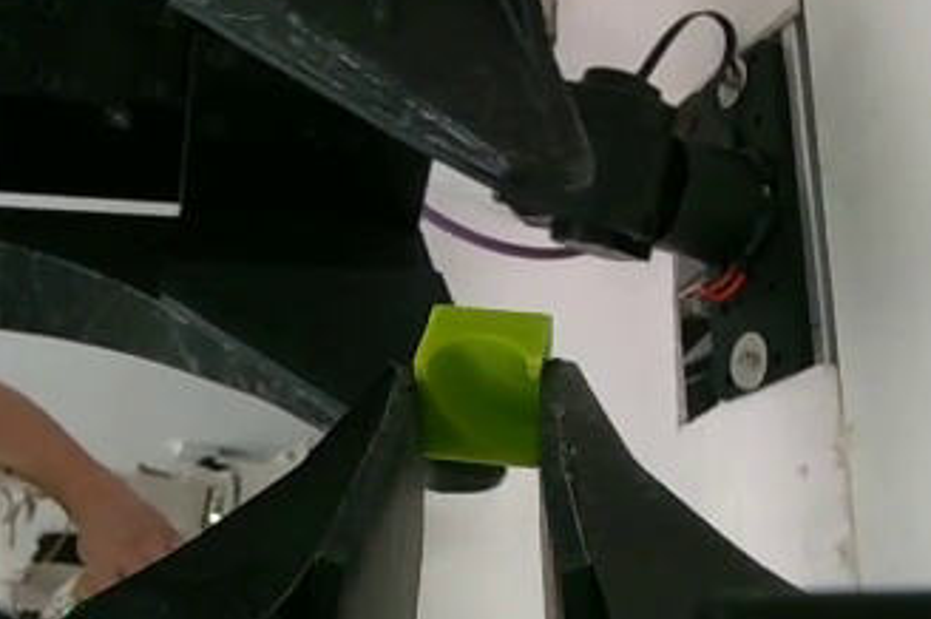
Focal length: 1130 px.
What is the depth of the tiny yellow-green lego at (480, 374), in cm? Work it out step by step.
Real size ≈ 2.0 cm
Endpoints: (472, 462), (487, 310)
Size in pixels = √((487 - 472)² + (462 - 310)²) = 153 px
Depth = focal length × real size / size in pixels = 1130 × 2.0 / 153 = 14.8 cm
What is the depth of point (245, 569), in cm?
8.2
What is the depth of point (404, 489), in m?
0.13
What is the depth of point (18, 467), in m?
0.96
